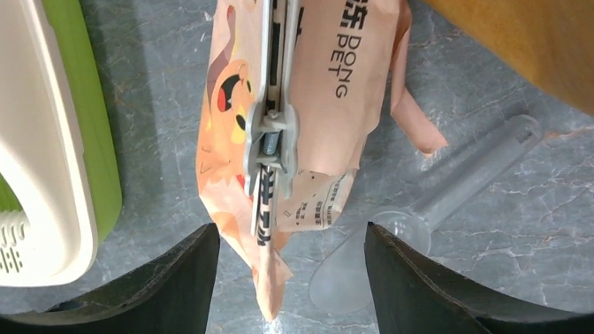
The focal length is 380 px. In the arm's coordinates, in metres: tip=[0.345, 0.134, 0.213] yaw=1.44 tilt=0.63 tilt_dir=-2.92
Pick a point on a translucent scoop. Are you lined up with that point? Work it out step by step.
Translucent scoop: pixel (339, 284)
Going straight down, the gripper lands at: (326, 176)
Error right in the picture: about -0.004 m
Error up in the picture: about -0.145 m
Picture right, in the arm's axes = (cos(yaw), sin(yaw)) = (cos(1.44), sin(1.44)) = (0.130, 0.991)
Picture up, in the arm's axes = (-sin(yaw), cos(yaw)) = (-0.991, 0.130)
Move = error right * picture right + error up * picture up = -0.004 * (0.130, 0.991) + (-0.145) * (-0.991, 0.130) = (0.143, -0.023) m
New position = tip + move = (0.345, 0.134) + (0.143, -0.023) = (0.488, 0.111) m
Distance to move = sqrt(0.143^2 + (-0.023)^2) = 0.145 m
Lined up (within 0.02 m)? 0.145 >= 0.02, so no
